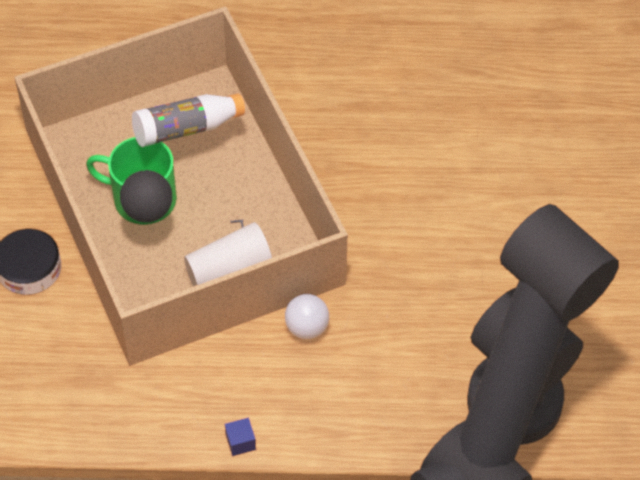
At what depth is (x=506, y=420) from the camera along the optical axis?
211.1 centimetres

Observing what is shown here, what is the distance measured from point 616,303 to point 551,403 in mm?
194

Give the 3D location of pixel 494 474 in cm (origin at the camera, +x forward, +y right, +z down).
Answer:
(213.0, 20.0, 26.9)

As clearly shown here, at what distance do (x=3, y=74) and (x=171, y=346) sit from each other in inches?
19.97

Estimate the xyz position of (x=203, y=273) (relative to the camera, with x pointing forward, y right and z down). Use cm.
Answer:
(234.5, -14.7, 4.2)

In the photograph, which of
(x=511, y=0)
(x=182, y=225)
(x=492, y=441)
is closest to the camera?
(x=492, y=441)

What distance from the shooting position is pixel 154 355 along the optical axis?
2.344 m

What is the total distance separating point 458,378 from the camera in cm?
233.3

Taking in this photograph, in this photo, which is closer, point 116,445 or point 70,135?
point 116,445

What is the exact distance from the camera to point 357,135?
2534mm

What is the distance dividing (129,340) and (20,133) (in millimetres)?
403

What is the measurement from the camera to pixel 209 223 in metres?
2.452

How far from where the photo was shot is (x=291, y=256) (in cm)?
228.9

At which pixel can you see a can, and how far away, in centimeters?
(29, 261), 238.0 centimeters

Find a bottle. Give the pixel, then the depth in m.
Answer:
(184, 117), 2.398 m

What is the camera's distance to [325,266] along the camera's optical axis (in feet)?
7.692

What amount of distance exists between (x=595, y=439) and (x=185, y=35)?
2.523 feet

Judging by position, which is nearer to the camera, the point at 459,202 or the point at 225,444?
the point at 225,444

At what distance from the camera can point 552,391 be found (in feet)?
7.494
